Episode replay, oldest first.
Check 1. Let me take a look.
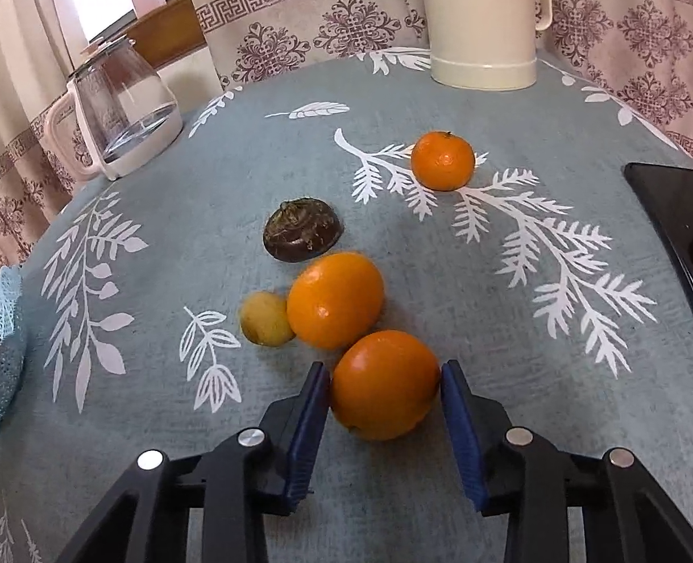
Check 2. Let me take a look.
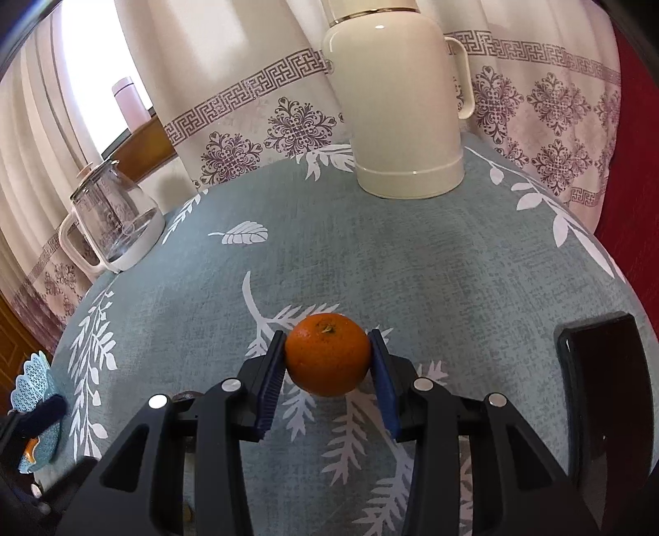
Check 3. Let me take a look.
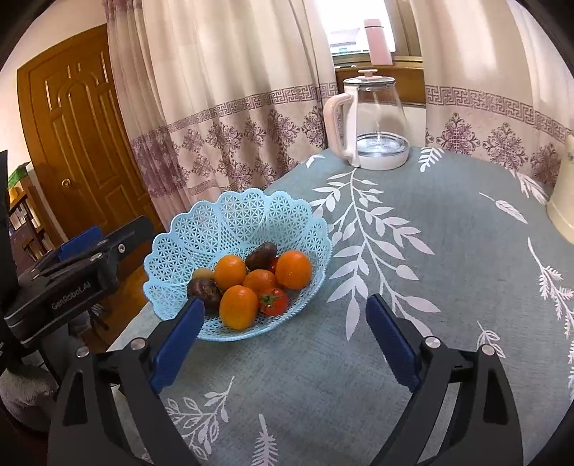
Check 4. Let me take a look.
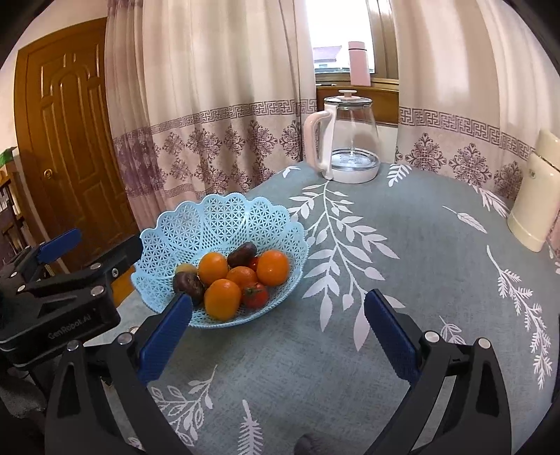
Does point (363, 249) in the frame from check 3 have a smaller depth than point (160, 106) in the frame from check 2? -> yes
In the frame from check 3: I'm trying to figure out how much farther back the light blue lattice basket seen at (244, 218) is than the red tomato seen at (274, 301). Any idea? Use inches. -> ~5.0 in
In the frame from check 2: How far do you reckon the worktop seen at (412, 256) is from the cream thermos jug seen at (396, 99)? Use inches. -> ~5.2 in
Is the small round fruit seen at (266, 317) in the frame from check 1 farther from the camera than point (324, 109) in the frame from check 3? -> no
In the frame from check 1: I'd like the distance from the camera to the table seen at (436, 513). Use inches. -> ~3.9 in
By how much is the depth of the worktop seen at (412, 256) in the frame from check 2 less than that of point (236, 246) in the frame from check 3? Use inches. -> 5.1 in
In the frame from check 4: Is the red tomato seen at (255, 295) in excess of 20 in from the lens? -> no
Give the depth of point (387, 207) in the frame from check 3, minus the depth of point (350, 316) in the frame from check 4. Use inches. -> 4.0 in
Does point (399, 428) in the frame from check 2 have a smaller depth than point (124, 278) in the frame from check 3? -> yes
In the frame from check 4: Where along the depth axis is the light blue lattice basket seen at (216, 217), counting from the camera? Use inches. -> ~12.9 in
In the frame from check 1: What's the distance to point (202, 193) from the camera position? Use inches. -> ~11.3 in
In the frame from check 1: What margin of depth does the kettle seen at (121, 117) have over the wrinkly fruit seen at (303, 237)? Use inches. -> ~8.3 in
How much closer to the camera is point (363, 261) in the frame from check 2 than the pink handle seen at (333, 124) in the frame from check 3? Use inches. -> 6.9 in
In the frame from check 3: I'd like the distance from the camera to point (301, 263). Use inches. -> ~8.2 in
